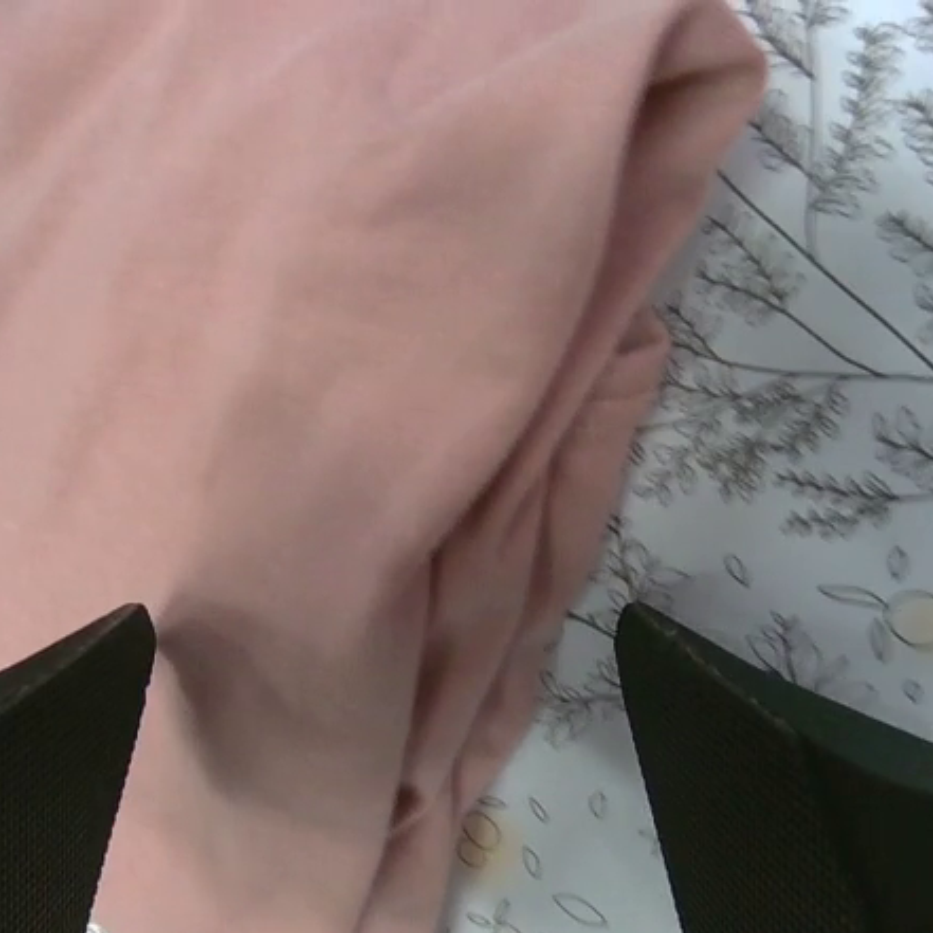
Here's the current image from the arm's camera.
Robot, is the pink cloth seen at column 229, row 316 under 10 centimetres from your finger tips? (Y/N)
Y
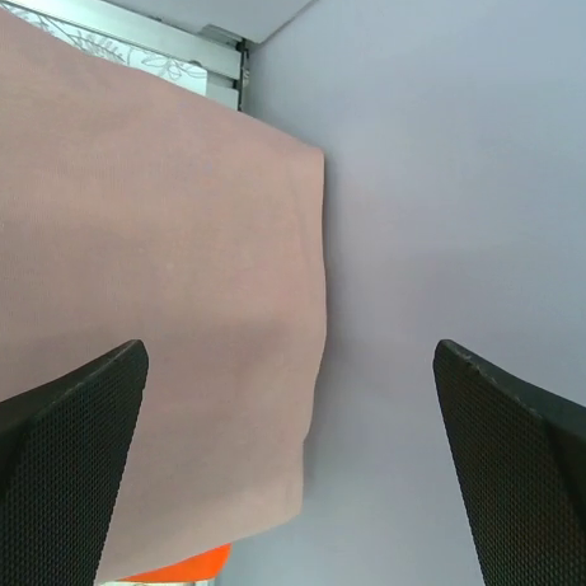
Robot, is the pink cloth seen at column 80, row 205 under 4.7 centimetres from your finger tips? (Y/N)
N
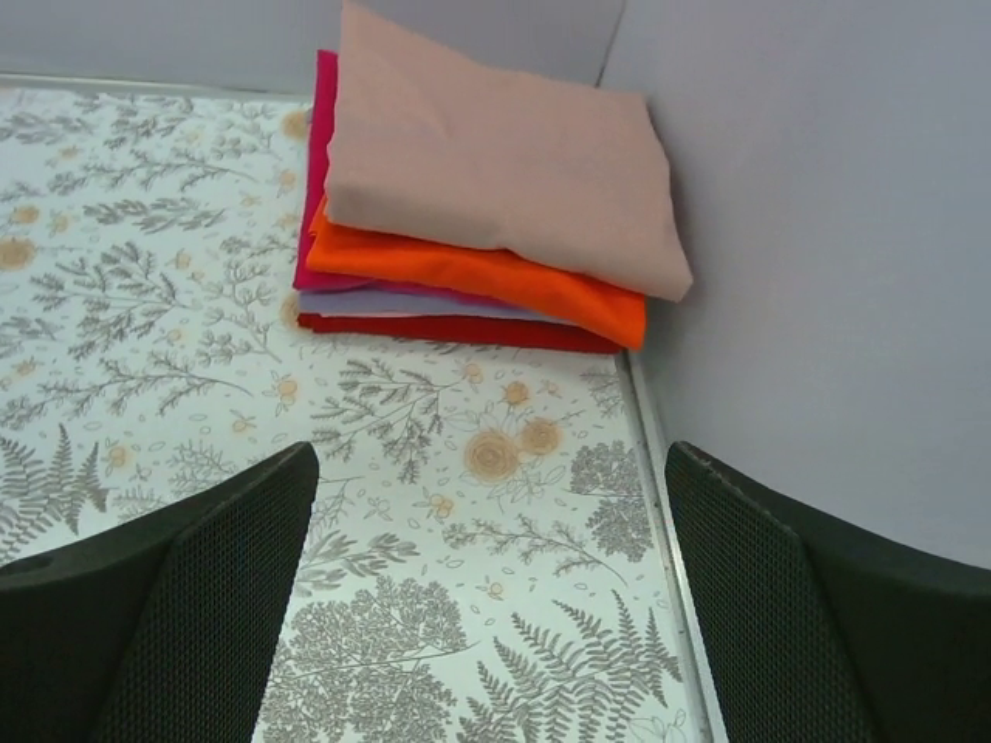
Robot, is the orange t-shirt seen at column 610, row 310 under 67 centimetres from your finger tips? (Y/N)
Y
